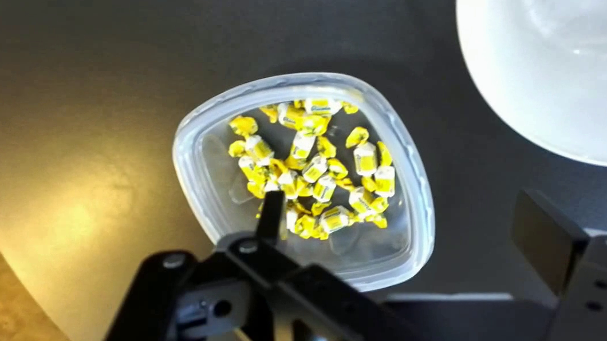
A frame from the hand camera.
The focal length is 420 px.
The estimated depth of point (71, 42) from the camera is 34.7 cm.
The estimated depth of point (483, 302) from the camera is 9.4 cm.
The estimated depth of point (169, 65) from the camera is 33.0 cm.
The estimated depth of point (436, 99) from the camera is 27.9 cm.
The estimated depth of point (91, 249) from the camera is 49.4 cm.
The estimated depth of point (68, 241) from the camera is 50.0 cm.
